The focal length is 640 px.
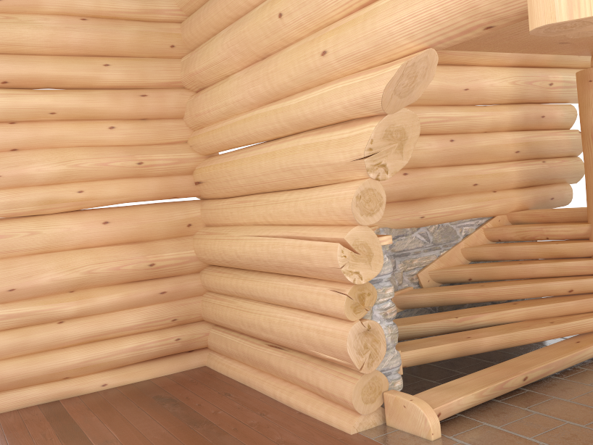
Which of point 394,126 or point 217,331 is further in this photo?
point 217,331

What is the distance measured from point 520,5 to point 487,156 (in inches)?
167

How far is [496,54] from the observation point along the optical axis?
7418mm

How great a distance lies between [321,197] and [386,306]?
41.1 inches

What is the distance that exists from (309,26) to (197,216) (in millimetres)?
3179

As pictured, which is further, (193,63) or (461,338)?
(193,63)

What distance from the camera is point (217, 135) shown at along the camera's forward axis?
6.87m

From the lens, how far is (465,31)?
3.74 metres

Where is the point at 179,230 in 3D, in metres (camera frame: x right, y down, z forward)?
(-1.37, 0.09, 7.57)

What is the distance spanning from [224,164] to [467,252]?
2905 mm

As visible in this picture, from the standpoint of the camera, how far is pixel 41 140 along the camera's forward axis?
22.3 feet

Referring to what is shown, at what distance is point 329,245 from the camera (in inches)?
197

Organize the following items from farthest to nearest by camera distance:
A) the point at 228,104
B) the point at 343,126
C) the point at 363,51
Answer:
the point at 228,104
the point at 343,126
the point at 363,51

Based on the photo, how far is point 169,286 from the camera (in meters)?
7.46

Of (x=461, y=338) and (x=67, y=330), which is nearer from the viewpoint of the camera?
(x=461, y=338)

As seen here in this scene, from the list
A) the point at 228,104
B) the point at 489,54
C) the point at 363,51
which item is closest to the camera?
the point at 363,51

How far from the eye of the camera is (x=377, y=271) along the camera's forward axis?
5074 mm

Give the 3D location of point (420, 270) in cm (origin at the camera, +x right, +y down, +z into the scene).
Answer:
(137, 53, 704)

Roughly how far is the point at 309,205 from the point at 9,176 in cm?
326

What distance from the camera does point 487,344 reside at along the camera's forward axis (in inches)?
230

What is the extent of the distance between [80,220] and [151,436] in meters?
2.66

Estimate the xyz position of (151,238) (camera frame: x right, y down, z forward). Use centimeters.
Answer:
(-167, 19, 745)

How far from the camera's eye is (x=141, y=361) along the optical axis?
734cm
